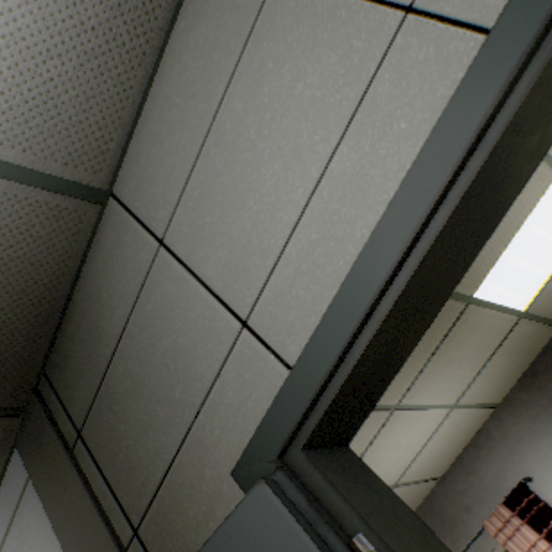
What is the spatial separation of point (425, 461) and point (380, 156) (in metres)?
4.95

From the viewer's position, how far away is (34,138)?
186 cm

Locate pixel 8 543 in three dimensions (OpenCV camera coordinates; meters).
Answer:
(-1.21, 1.21, 2.35)

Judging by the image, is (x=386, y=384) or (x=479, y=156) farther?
(x=386, y=384)

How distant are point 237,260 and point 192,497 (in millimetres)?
697

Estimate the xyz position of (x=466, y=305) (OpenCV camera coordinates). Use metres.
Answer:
(1.38, 0.25, 4.34)

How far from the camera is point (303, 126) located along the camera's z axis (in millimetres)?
1526

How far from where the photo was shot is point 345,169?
1415 millimetres

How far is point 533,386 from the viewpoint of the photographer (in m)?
5.81

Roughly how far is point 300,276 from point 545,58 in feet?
2.14

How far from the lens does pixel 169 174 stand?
1.89m

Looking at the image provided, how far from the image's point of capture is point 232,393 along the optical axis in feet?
5.08

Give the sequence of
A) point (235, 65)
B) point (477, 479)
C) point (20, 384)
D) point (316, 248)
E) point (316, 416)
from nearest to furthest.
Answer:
1. point (316, 416)
2. point (316, 248)
3. point (235, 65)
4. point (20, 384)
5. point (477, 479)

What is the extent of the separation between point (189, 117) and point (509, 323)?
3.93 meters

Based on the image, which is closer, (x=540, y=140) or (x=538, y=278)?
(x=540, y=140)

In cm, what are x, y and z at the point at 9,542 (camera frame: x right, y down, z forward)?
(-119, 119, 234)

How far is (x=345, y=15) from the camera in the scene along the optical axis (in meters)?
1.49

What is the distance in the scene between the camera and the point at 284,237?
151 centimetres

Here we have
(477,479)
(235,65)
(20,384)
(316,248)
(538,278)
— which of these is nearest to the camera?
(316,248)

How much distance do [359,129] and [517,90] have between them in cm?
35

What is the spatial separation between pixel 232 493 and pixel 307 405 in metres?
0.37

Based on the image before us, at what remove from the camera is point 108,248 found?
82.3 inches

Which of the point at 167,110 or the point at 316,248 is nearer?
the point at 316,248
